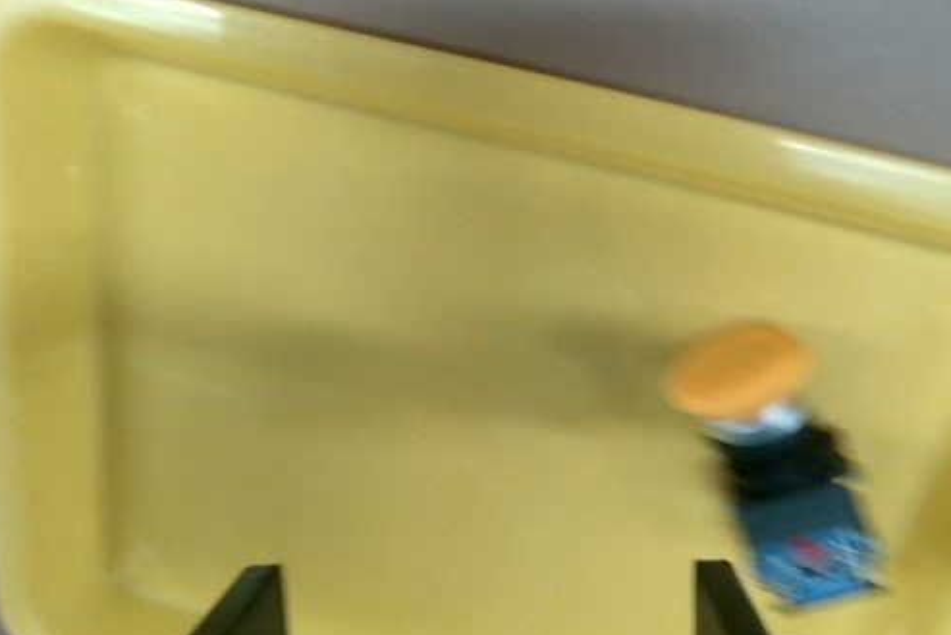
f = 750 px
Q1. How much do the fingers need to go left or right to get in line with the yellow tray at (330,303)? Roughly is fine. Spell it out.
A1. left six centimetres

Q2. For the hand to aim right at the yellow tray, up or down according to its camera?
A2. up

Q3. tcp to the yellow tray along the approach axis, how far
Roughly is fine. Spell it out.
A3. nine centimetres

